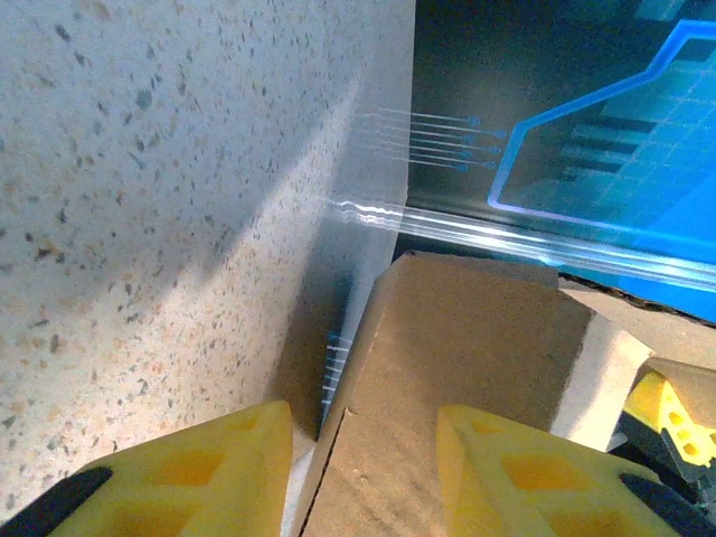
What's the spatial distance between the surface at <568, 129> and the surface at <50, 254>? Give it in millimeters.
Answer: 601 mm
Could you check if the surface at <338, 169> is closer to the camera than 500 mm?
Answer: yes
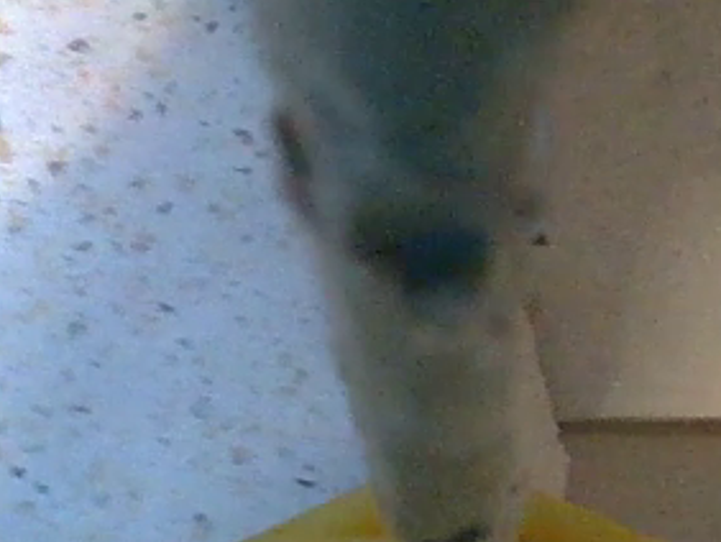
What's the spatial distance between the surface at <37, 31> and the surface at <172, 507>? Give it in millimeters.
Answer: 95 mm
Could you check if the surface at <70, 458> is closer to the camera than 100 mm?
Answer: no
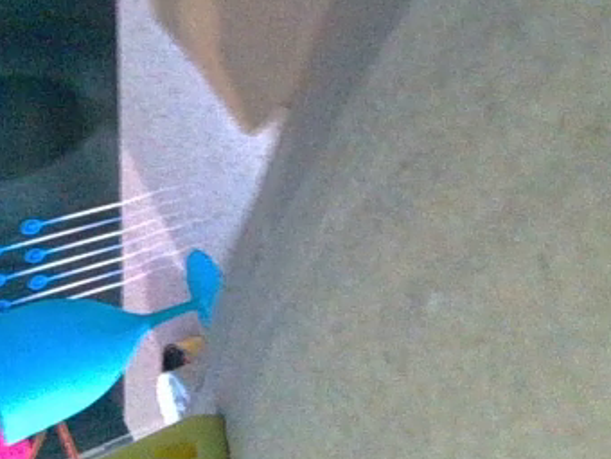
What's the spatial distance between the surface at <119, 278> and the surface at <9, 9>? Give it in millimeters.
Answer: 320 mm
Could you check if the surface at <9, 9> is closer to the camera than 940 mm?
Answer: yes
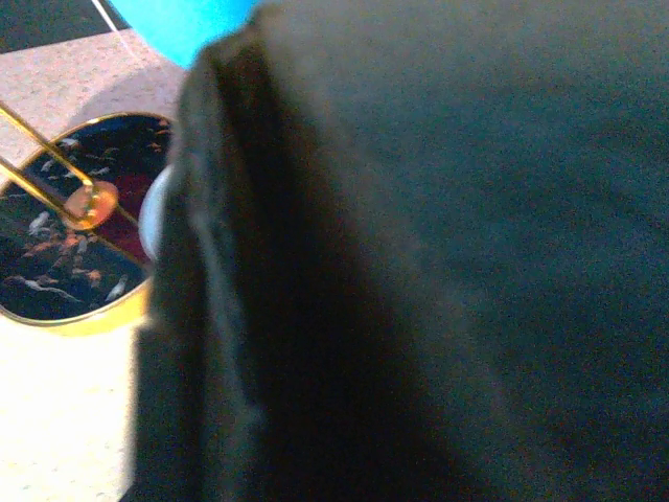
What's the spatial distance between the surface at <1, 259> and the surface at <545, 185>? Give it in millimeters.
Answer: 319 mm
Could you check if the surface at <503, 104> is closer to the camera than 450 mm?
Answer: yes
